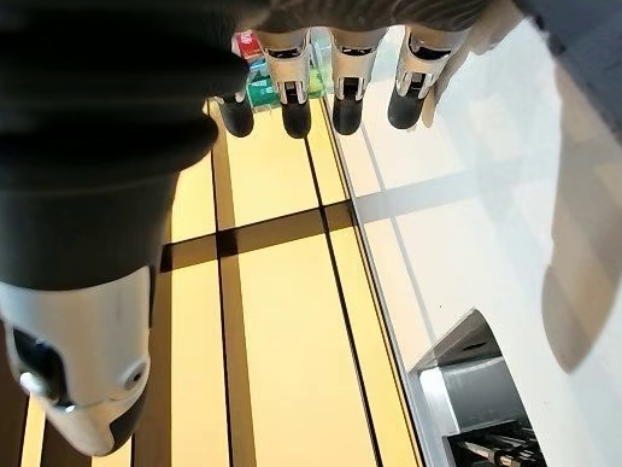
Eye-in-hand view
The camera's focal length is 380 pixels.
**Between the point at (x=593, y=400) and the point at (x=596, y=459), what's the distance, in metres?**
Best guess: 0.017 metres.

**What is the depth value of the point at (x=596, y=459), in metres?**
About 0.094 metres.

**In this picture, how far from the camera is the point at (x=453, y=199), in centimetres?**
14.8 centimetres or so.

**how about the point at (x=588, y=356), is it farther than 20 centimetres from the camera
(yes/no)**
No

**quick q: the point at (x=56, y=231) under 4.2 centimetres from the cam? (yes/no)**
No

